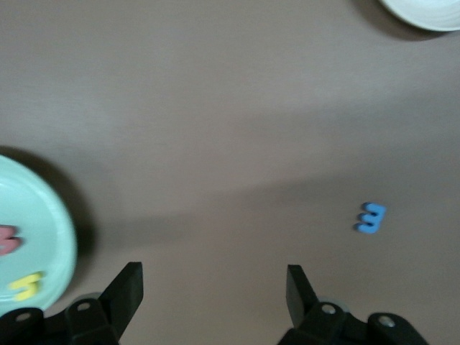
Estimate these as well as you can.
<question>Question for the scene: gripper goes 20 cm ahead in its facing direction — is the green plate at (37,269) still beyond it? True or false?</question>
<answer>false</answer>
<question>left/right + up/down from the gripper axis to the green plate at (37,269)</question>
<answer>left by 21.4 cm and down by 5.9 cm</answer>
